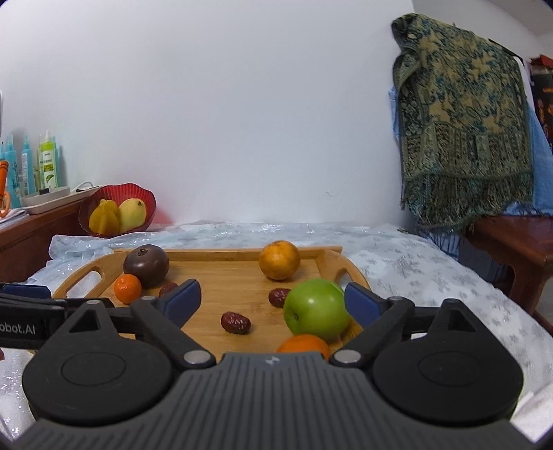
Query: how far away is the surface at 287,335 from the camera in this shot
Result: 22.6 cm
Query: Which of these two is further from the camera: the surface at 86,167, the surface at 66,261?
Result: the surface at 86,167
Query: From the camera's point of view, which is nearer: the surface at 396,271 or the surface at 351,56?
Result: the surface at 396,271
